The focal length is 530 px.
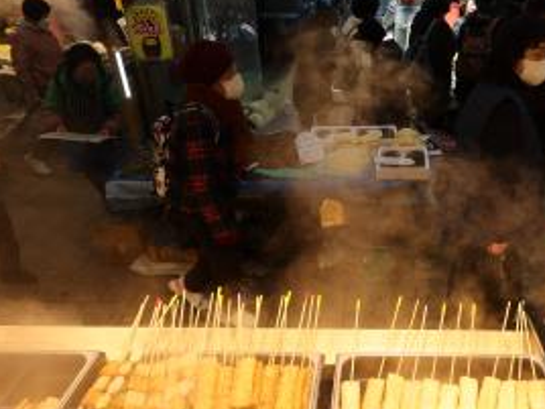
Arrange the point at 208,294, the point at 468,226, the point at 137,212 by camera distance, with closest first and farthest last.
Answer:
the point at 468,226, the point at 208,294, the point at 137,212

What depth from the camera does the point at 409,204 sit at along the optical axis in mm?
5102

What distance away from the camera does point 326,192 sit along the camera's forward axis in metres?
5.13

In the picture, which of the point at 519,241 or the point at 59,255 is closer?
the point at 519,241

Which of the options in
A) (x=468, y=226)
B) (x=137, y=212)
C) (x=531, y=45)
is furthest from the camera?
(x=137, y=212)

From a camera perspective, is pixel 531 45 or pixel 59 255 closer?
pixel 531 45

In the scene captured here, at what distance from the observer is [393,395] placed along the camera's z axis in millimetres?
2239

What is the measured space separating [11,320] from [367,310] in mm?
3505

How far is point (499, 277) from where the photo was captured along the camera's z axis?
4372 mm

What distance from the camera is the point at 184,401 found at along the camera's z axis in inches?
91.5

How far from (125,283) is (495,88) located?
4480mm

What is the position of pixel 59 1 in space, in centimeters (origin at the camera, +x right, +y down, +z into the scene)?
(-410, -406, 1249)

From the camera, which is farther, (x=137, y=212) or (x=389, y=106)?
(x=389, y=106)

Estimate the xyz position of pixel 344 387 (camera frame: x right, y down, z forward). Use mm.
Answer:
(336, 830, 2317)

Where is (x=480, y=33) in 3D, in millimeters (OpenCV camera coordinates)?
(2794, -2254, 6847)

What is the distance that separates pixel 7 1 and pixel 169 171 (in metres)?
10.1

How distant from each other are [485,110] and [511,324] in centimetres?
168

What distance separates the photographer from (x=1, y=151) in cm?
1039

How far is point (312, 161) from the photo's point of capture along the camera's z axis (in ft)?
17.6

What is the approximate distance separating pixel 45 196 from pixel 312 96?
445 cm

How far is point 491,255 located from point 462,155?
0.95 m

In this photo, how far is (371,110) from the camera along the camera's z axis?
722 cm

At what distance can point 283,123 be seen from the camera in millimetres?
7728
